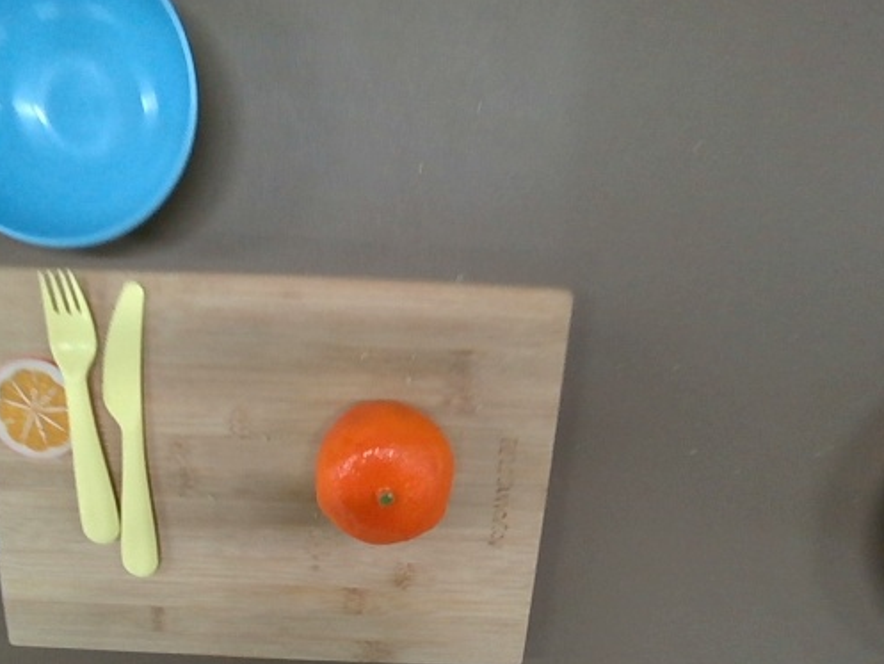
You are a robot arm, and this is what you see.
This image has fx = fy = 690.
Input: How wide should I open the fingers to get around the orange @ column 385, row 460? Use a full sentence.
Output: The breadth of the orange @ column 385, row 460 is about 0.069m.
